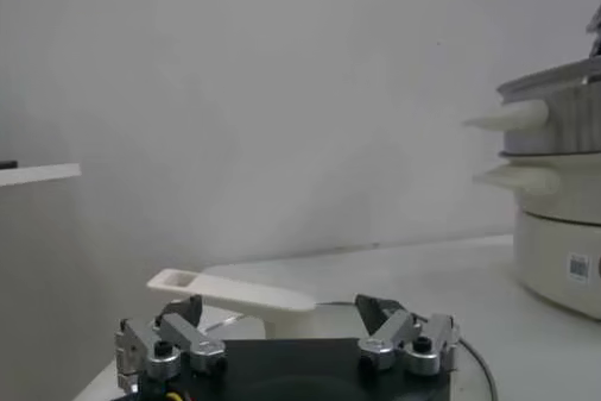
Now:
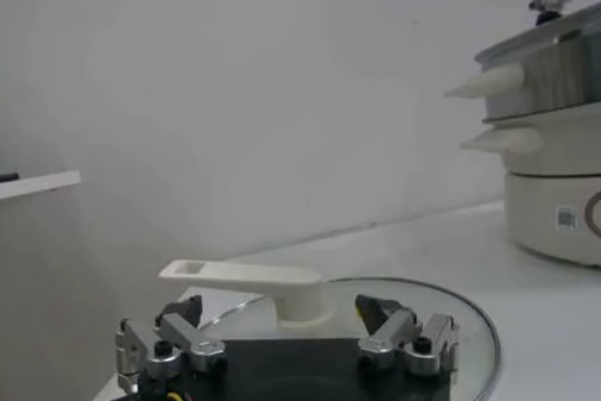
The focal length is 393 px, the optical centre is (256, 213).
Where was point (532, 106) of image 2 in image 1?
[553, 146]
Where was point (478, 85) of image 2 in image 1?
[498, 117]
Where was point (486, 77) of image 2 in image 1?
[507, 111]
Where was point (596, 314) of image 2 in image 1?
out of view
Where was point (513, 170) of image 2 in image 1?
[526, 209]
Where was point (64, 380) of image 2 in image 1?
[48, 369]
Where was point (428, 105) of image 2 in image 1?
[443, 129]
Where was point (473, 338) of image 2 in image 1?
[469, 386]
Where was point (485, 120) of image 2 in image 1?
[501, 154]
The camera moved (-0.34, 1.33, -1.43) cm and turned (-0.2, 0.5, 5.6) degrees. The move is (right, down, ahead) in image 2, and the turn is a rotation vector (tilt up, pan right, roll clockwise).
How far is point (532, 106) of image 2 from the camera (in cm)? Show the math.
Match in image 1: (553, 146)
Lens distortion: small
Without the rotation = (553, 146) rotated by (0.2, -0.5, -5.6) degrees = (540, 117)
Parallax in y = 117 - 106 = 11 px
Pixels from centre = 117 - 213 = -96 px
Depth = (focal length * move down - pixels from centre * move ahead) / parallax = (393 * 1.33 - (-96) * (-1.43)) / 11 = (522.69 - 137.28) / 11 = 385.41 / 11 = 35.0 cm
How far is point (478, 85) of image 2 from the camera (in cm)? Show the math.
Match in image 1: (498, 117)
Lens distortion: small
Without the rotation = (498, 117) rotated by (0.2, -0.5, -5.6) degrees = (483, 93)
Parallax in y = 93 - 85 = 8 px, too small to triangulate
Depth ≈ 37.6 cm
